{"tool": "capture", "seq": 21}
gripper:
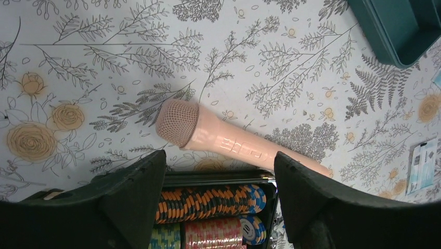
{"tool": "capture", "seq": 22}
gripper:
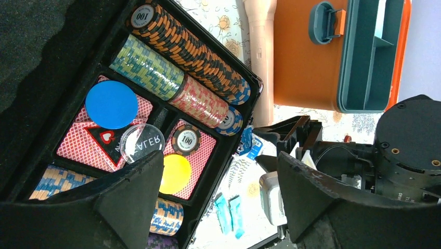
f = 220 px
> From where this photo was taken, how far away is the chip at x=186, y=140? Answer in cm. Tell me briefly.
Its depth is about 28.2 cm.
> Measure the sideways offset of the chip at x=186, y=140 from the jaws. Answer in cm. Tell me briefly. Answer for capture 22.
4.2 cm left or so.
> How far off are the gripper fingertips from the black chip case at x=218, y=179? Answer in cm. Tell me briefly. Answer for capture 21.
My estimate: 10.4 cm.
